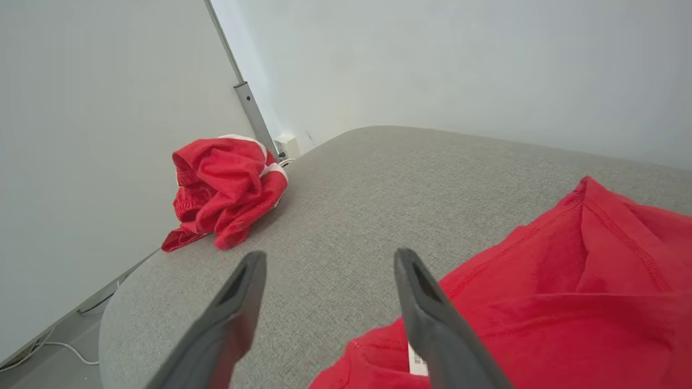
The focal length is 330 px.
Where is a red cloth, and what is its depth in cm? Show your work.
Location: (233, 180)
Opposite edges: (220, 248), (233, 135)
Apparent span = √((233 - 220)² + (248 - 135)²) = 114 px
Physical span ≈ 12.4 cm
Depth = focal length × physical span / apparent span = 330 × 12.4 / 114 = 35.9 cm
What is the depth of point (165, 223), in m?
0.935
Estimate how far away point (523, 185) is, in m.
0.283
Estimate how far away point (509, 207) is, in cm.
26.2
